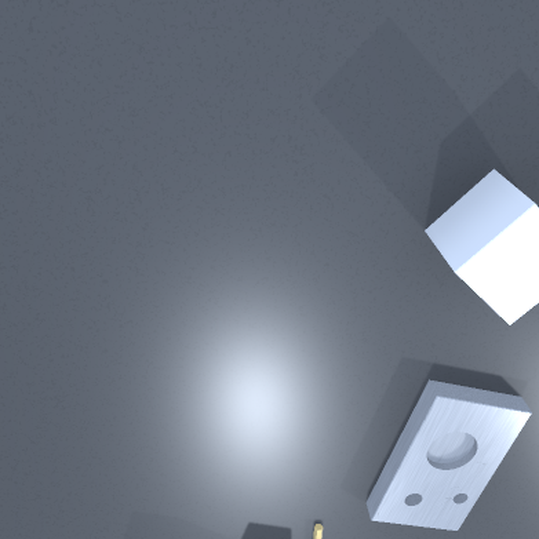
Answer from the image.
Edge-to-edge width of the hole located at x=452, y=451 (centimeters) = 3.1 centimeters
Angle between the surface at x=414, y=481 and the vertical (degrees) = 90°
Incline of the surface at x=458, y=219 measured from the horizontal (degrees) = 90°
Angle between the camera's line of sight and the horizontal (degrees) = 61°
